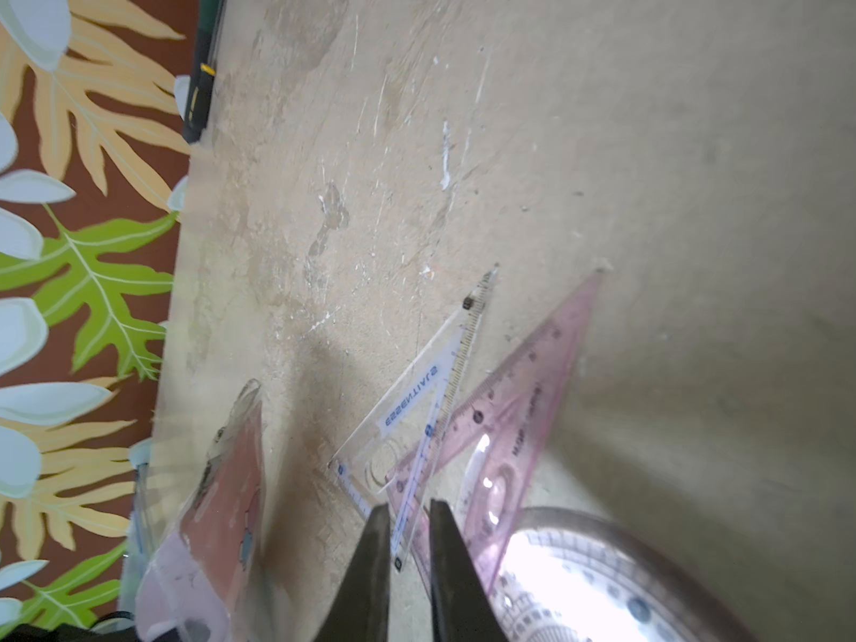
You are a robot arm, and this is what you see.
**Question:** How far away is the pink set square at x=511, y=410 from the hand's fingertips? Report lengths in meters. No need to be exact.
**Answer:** 0.05

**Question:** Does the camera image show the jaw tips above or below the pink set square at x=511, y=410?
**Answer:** below

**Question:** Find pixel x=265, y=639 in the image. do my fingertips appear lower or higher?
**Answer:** higher

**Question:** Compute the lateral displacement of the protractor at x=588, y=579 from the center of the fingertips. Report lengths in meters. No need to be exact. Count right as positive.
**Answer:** 0.05

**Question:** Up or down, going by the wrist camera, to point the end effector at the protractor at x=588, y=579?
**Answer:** down

